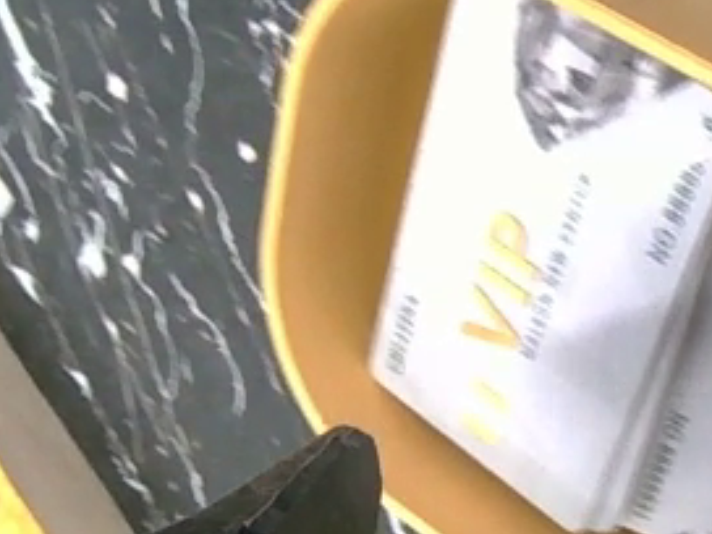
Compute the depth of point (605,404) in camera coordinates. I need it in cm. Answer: 18.2 cm
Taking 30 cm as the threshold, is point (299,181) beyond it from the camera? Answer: no
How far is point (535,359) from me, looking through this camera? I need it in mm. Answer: 191 mm
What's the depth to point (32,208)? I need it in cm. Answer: 35.9 cm
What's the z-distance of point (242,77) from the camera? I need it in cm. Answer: 27.4 cm
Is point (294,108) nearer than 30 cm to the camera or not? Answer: yes
